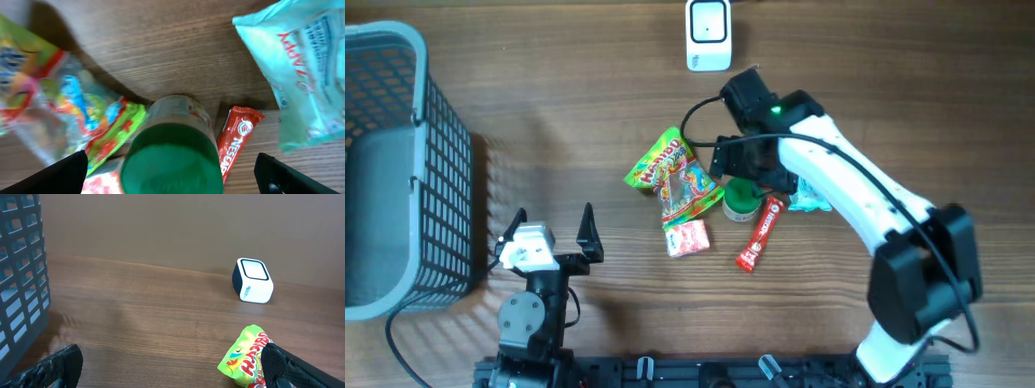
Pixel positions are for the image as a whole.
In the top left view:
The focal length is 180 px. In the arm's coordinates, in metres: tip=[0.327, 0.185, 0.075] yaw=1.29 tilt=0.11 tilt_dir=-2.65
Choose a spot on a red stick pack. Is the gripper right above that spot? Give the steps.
Red stick pack: pixel (236, 137)
Spot straight below the gripper: (171, 153)
Error right in the image ≈ 0.059 m
Error up in the image ≈ -0.031 m, ignoring height (the point only appears above the landing spot because of the viewpoint)
Image right, in the arm's axes = (cos(yaw), sin(yaw)) = (cos(1.29), sin(1.29)) = (0.277, 0.961)
Image up, in the arm's axes = (-sin(yaw), cos(yaw)) = (-0.961, 0.277)
Move = error right * image right + error up * image up = 0.059 * (0.277, 0.961) + (-0.031) * (-0.961, 0.277) = (0.046, 0.048) m
Target = tip + move = (0.327, 0.185) + (0.046, 0.048) = (0.373, 0.233) m
Length of the move = sqrt(0.046^2 + 0.048^2) = 0.066 m
Lined up (within 0.02 m)? 0.066 >= 0.02, so no
